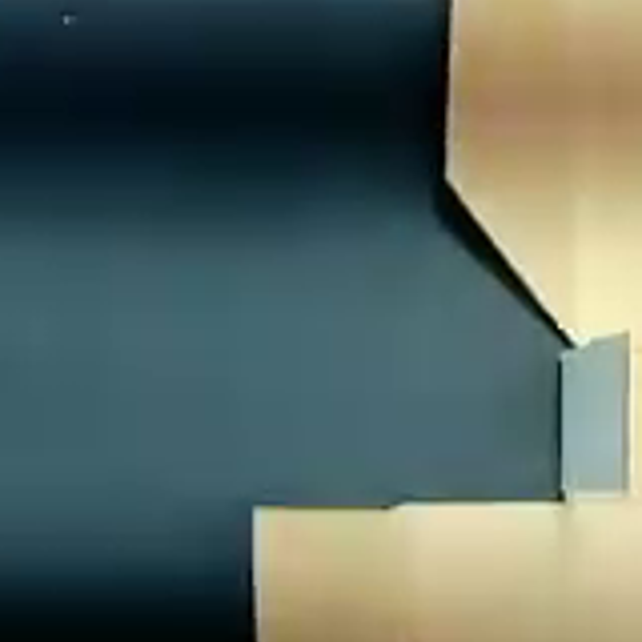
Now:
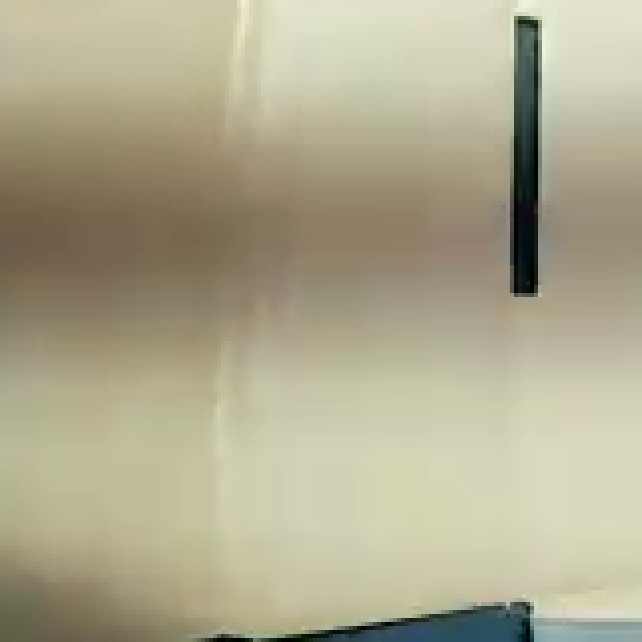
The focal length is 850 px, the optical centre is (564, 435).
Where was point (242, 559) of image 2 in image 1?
out of view
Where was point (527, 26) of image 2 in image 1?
out of view
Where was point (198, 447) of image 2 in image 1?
out of view
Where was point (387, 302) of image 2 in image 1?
out of view
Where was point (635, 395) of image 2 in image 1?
out of view
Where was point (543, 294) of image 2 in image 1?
out of view
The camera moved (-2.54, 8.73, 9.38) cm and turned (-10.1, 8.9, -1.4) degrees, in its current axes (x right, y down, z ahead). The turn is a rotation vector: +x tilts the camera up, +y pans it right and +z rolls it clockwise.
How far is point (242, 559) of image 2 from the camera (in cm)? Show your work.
Same point in image 1: out of view, so can't triangulate
Estimated depth ~ 10.6 cm
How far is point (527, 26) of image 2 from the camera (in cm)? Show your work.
Same point in image 1: out of view, so can't triangulate
Estimated depth ~ 12.0 cm
